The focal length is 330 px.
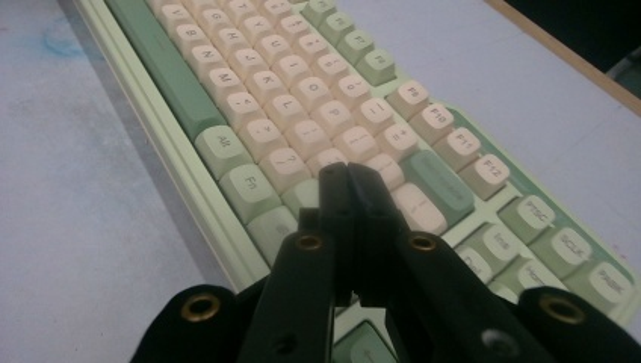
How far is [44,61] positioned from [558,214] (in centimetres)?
28.1

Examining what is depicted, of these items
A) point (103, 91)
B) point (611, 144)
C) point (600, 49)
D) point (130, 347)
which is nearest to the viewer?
point (130, 347)

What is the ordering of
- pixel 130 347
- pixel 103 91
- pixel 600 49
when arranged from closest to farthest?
pixel 130 347
pixel 103 91
pixel 600 49

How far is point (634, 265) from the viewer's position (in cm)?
19.9

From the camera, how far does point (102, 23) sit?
0.175 m

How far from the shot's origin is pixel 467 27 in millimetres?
327

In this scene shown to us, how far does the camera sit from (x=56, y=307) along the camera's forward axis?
0.384 feet

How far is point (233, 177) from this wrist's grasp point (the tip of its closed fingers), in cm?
4.8

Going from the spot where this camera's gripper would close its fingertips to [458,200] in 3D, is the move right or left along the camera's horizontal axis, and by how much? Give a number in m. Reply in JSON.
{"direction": "right", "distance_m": 0.053}

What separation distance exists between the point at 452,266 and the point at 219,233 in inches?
3.56

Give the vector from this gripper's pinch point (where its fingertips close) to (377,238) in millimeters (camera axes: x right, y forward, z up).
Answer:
(4, -36, -7)

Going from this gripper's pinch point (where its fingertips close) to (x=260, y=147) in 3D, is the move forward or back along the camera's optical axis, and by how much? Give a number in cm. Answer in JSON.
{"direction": "forward", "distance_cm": 3.0}

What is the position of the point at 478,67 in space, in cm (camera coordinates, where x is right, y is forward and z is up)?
(13.9, 28.7, 10.0)

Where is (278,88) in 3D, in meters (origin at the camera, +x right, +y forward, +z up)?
(-0.020, 0.165, 0.046)

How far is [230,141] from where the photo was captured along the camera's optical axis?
0.141m

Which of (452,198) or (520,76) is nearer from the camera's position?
(452,198)

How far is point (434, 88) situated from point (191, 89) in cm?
18.1

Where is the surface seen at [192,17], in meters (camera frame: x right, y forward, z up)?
(-0.073, 0.187, 0.094)

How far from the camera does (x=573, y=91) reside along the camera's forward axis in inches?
12.00

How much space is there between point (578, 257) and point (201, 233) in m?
0.162

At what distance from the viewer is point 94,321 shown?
0.385 feet

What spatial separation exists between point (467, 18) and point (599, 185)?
205 mm

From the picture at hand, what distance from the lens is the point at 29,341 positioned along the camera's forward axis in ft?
0.362

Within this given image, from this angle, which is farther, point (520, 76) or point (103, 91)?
point (520, 76)

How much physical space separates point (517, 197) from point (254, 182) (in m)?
0.128

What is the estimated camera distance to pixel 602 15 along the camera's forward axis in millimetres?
1269

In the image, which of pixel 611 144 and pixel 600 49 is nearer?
pixel 611 144
